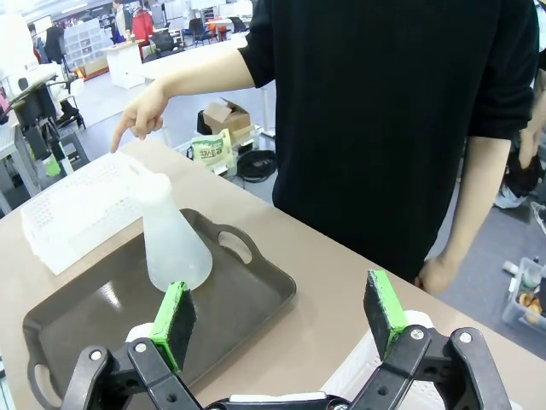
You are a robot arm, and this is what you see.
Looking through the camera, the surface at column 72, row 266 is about 50 cm away.
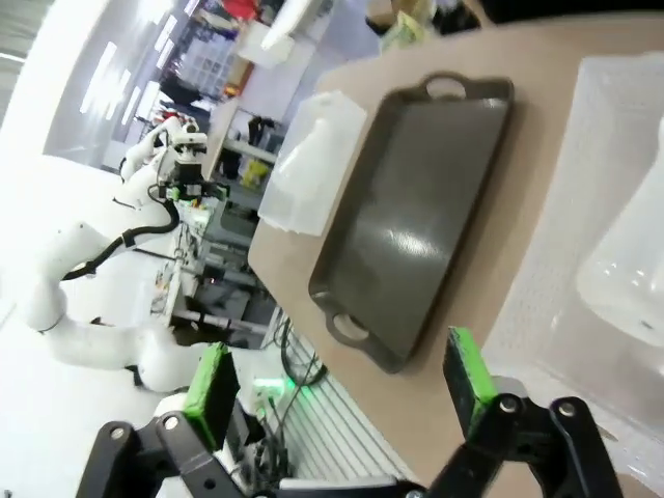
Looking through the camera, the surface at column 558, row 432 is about 8 cm away.
